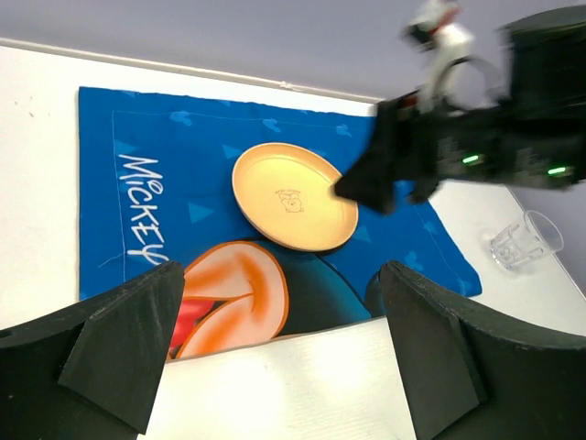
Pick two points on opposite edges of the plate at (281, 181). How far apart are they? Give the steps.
Actual size ~ 19.8 cm
Edges: (248, 150), (341, 244)
Size in the image = sqrt((341 - 248)**2 + (244 - 150)**2) = 132 px
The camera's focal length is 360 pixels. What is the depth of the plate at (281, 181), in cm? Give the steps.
Depth = focal length * actual size / size in the image = 360 * 19.8 / 132 = 54.0 cm
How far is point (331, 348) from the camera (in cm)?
44.0
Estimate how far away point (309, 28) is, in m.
0.652
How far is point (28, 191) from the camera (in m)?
0.408
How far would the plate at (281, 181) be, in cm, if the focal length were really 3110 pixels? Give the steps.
Depth = focal length * actual size / size in the image = 3110 * 19.8 / 132 = 466.5 cm
